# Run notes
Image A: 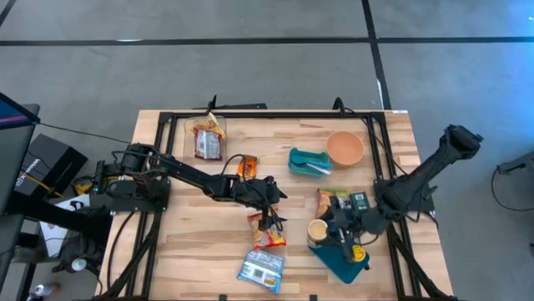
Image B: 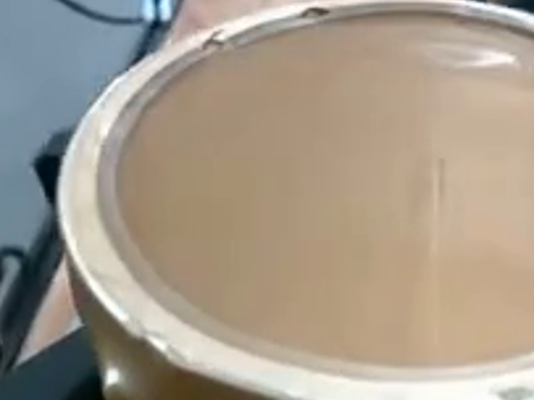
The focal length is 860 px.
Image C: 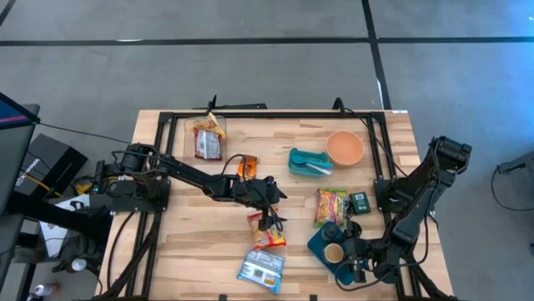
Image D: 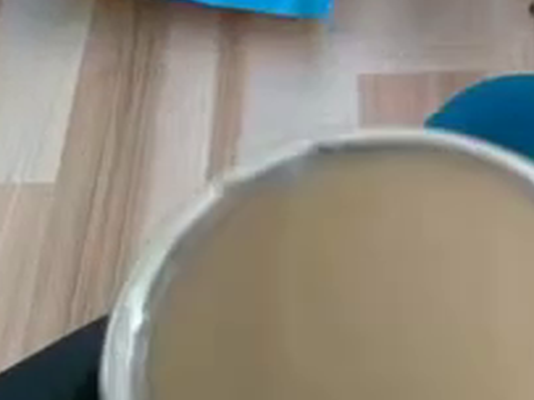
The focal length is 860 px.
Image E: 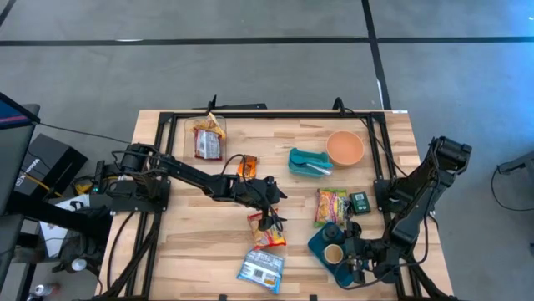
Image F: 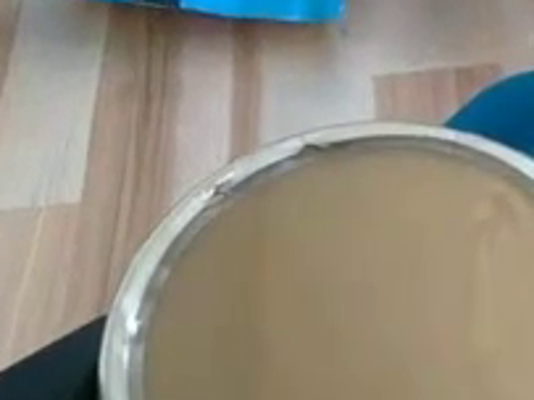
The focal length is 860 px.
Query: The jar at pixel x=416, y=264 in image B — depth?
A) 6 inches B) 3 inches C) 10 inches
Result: B
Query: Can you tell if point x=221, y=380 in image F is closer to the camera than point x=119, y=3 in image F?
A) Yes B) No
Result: A
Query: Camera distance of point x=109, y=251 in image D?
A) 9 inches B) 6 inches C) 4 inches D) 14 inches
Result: A
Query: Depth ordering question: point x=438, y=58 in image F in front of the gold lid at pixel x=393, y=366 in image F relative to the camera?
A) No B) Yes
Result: A
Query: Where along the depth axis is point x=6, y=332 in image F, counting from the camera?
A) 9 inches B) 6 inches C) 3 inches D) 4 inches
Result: A
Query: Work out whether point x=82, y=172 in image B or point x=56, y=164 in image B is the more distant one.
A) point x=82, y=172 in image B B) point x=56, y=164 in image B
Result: B
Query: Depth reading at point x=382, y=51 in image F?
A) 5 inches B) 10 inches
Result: B
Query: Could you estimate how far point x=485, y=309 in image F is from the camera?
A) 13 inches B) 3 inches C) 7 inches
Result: B
